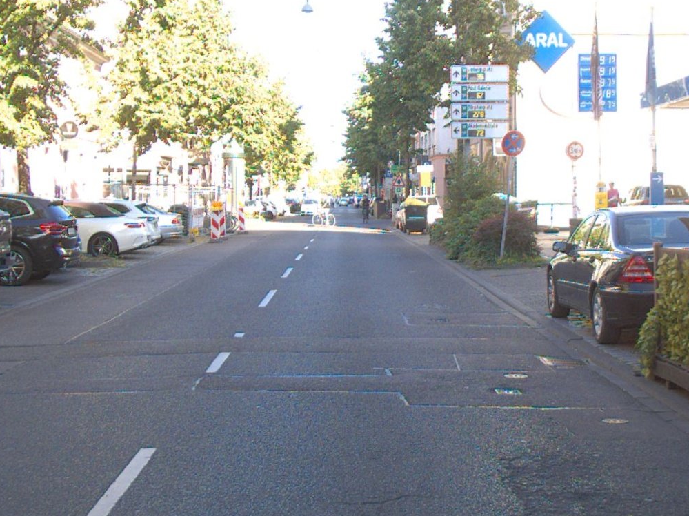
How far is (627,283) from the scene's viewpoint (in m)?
11.5

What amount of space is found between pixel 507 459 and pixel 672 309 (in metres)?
3.34

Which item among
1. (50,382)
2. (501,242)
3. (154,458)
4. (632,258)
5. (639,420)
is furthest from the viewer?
(501,242)

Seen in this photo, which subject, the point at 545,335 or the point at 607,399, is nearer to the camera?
the point at 607,399

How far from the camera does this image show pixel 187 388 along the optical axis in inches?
364

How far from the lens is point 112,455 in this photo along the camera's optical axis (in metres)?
6.87

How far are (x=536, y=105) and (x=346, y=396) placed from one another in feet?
130

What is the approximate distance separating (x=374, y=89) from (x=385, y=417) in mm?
54965

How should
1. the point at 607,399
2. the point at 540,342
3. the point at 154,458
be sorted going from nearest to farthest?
the point at 154,458, the point at 607,399, the point at 540,342

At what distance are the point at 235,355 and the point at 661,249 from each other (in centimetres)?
424

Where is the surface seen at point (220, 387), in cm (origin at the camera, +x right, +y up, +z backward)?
(-102, -101, -926)

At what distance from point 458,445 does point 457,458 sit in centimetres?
35

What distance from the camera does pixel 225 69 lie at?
51.9 metres

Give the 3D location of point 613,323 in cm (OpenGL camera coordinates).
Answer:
(287, -66, -1183)

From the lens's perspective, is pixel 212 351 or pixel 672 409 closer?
pixel 672 409

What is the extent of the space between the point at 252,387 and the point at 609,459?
11.1ft

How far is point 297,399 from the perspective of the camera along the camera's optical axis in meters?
8.66

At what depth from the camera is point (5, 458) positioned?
6.86m

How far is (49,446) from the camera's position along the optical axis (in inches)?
281

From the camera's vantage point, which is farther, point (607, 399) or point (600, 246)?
point (600, 246)

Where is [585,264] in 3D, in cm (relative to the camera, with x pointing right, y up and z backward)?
(281, -7, -1291)

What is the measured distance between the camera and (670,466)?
21.9 ft

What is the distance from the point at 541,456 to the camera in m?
6.92
